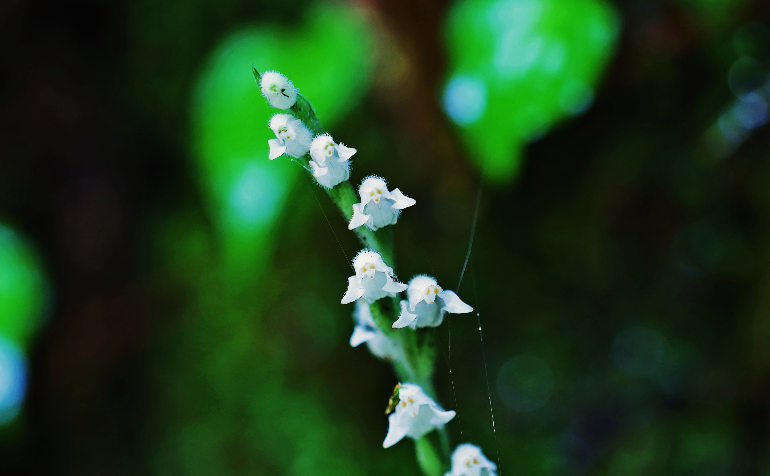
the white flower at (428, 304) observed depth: 4.5cm.
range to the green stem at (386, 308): 4.5cm.
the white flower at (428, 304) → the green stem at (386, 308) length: 0.3cm.
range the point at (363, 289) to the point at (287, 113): 1.5cm.
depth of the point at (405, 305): 4.4cm.
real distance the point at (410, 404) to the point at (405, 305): 0.9cm.
